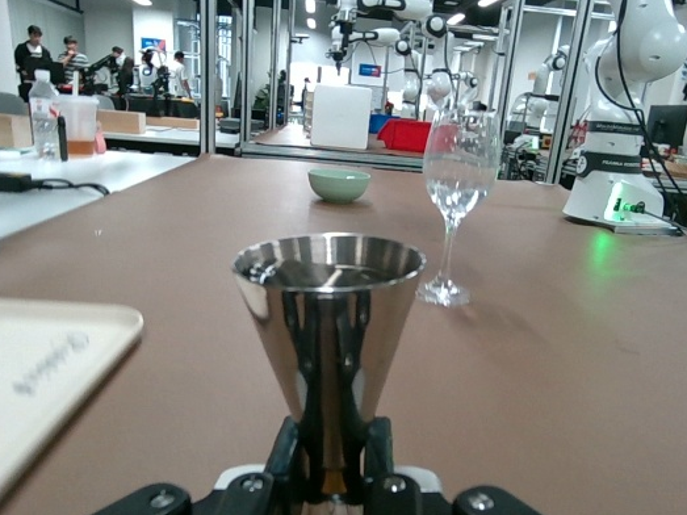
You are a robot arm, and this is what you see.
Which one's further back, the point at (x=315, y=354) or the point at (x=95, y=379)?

point at (x=95, y=379)

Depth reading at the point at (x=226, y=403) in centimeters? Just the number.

33

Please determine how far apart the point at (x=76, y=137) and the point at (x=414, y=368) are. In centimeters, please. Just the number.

143

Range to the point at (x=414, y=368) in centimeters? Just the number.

39

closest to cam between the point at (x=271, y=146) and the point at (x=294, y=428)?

point at (x=294, y=428)

